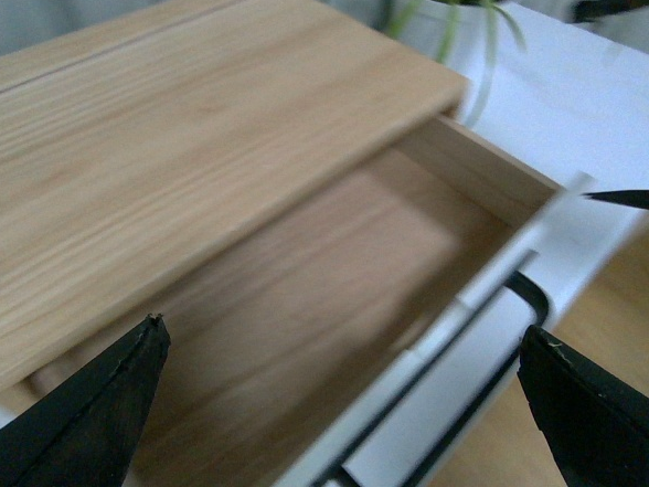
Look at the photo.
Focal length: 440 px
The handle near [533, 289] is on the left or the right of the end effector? right
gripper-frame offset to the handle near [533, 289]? right: 0.144 m, down: 0.105 m, forward: 0.145 m
